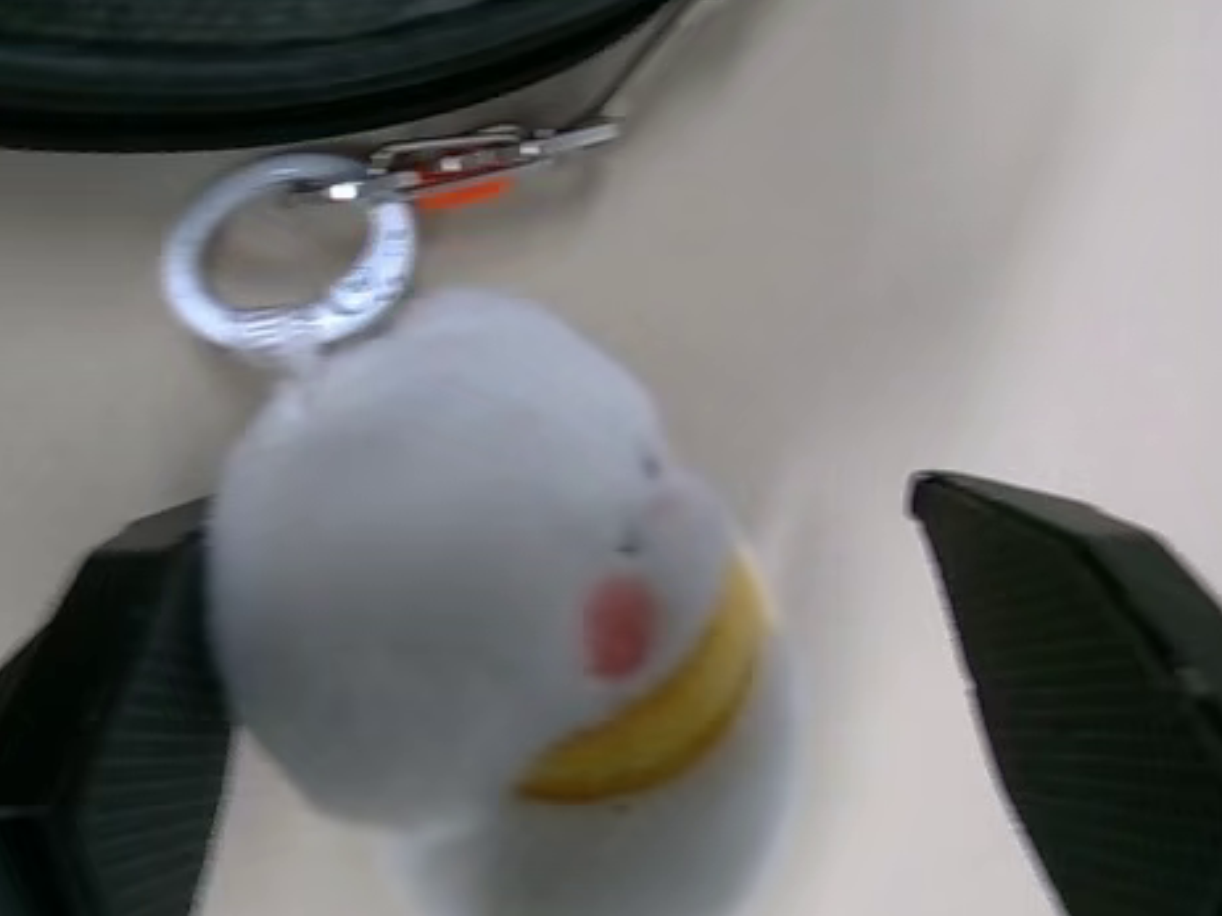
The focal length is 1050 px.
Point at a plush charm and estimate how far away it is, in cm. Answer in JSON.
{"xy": [500, 613], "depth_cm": 8.0}
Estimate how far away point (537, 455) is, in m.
0.082
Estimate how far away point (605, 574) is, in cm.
8.3
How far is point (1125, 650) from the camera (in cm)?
7.1
